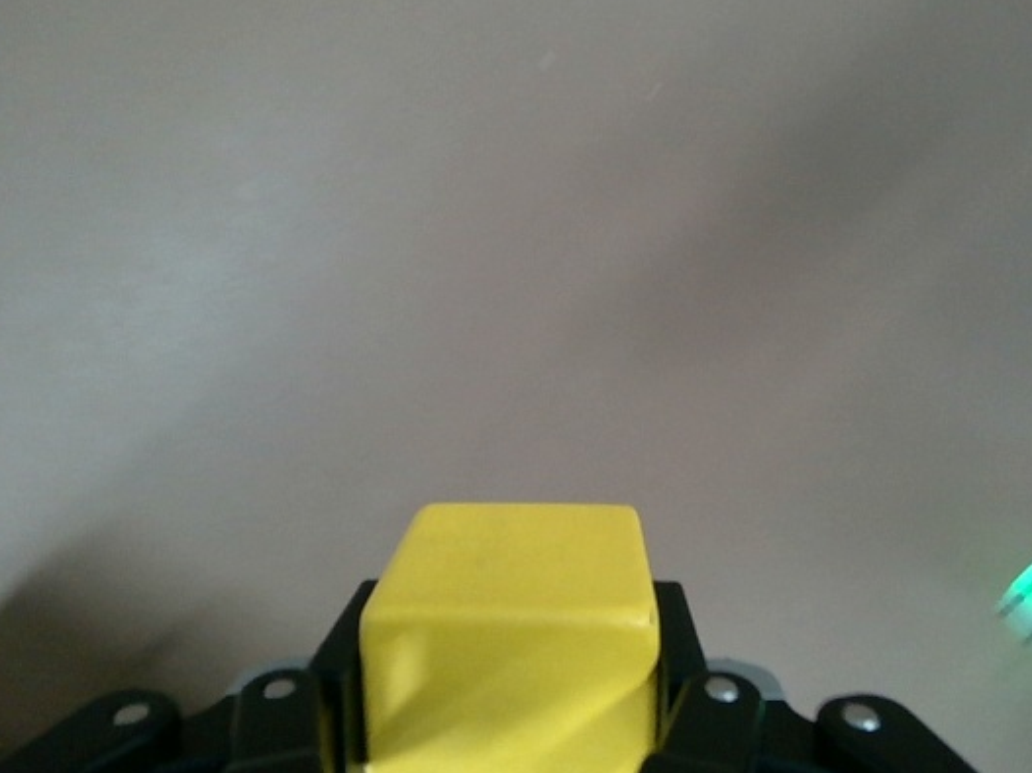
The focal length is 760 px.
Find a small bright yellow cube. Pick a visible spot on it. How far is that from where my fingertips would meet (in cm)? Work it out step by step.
Where the fingertips would meet: at (525, 624), depth ≈ 16.4 cm
Small bright yellow cube: at (513, 615), depth ≈ 12.7 cm
Ahead = object depth − fingertip depth = 12.7 − 16.4 = -3.7 cm
Right of the fingertips ≈ 0.0 cm
Down from the fingertips ≈ -1.5 cm
Straight-line distance = √(ahead² + right² + down²) = √((-3.7)² + 0.0² + (-1.5)²) = 4.0 cm
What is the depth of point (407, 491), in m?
0.505
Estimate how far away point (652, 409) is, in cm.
50.9
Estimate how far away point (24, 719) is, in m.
0.516
